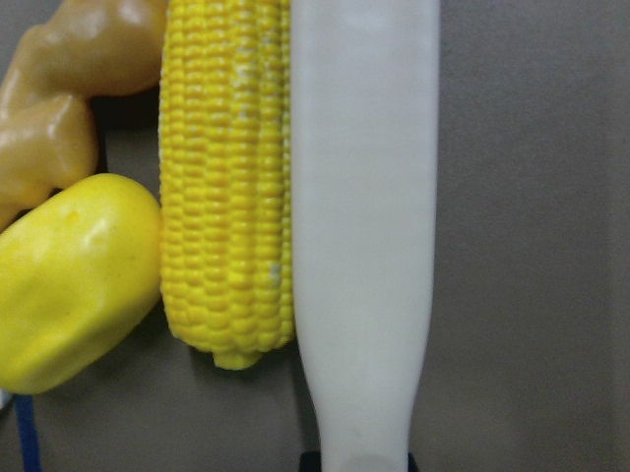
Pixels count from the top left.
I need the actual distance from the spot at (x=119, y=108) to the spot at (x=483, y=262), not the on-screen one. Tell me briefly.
roughly 0.161 m
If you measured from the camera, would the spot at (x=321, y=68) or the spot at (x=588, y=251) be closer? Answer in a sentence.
The spot at (x=321, y=68) is nearer.
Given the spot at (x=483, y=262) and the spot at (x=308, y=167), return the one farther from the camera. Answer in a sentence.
The spot at (x=483, y=262) is deeper.
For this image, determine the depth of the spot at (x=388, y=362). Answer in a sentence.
I'd estimate 0.118 m.
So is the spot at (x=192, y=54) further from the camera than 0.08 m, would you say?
yes
